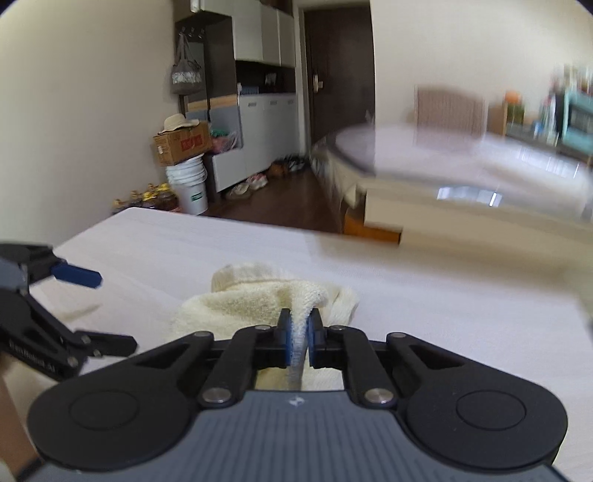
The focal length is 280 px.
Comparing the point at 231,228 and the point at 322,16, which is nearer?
the point at 231,228

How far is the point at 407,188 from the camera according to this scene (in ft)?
0.948

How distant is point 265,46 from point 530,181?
2824 millimetres

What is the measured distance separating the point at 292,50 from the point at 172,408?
3.520 metres

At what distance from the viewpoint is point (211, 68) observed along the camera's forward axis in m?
2.021

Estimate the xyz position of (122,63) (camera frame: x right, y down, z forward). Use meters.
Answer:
(-1.246, -1.334, 1.313)

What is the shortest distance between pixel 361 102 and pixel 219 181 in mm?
1893

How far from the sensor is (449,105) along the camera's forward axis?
122.1 centimetres

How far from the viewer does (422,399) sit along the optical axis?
5.2 centimetres

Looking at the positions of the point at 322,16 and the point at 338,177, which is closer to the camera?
the point at 338,177

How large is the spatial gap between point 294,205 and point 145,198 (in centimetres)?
113.0

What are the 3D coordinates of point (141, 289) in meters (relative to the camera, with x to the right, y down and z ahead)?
(-0.186, 0.046, 0.288)

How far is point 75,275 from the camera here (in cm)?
19.0

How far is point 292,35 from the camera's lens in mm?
2525

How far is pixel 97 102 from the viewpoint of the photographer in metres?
1.266

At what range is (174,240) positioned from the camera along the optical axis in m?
0.393

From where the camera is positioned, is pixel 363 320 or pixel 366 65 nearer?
pixel 363 320

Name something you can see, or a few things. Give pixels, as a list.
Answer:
- towel (259, 300)
